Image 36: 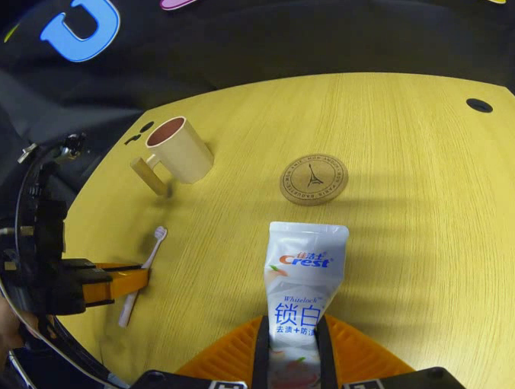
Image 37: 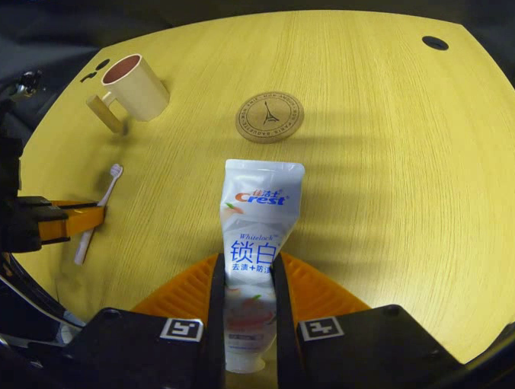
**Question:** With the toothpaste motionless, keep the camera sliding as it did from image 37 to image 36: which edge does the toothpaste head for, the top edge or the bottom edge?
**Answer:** the bottom edge

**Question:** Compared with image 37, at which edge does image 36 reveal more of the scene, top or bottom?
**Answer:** top

